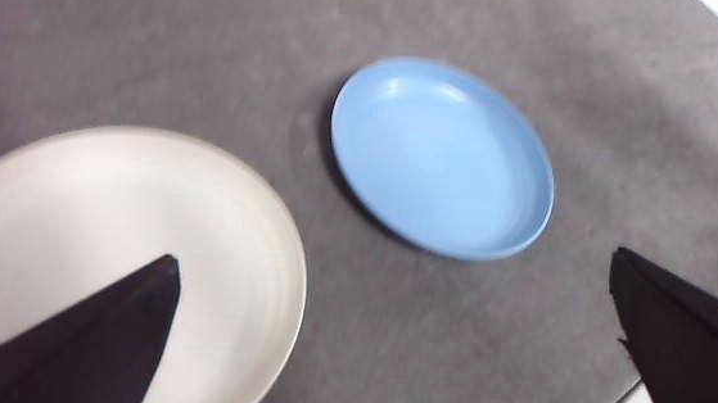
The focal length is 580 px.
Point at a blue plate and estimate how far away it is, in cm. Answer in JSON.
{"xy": [442, 155], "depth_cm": 50.6}
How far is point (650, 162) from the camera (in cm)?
62.8
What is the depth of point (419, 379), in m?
0.377
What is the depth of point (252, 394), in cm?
31.4
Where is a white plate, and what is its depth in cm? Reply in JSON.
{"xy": [120, 256], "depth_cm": 35.4}
